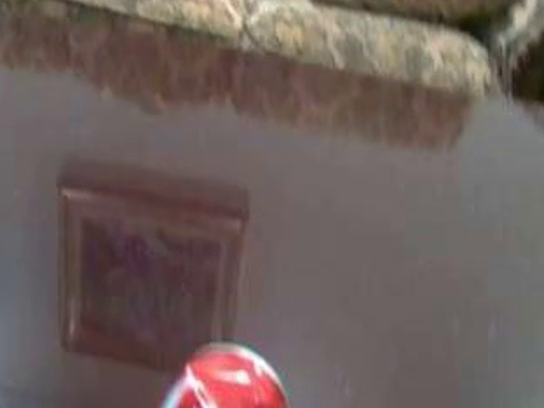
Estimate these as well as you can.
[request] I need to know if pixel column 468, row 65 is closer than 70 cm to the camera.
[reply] No.
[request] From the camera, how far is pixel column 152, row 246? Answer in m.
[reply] 0.42 m.
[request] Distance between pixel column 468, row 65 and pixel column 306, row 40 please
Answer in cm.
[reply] 32 cm.
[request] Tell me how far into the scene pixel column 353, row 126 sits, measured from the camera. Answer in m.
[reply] 0.69 m.
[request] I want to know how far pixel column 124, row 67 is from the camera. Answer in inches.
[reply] 28 in.
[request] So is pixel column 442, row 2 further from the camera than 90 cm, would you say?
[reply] Yes.
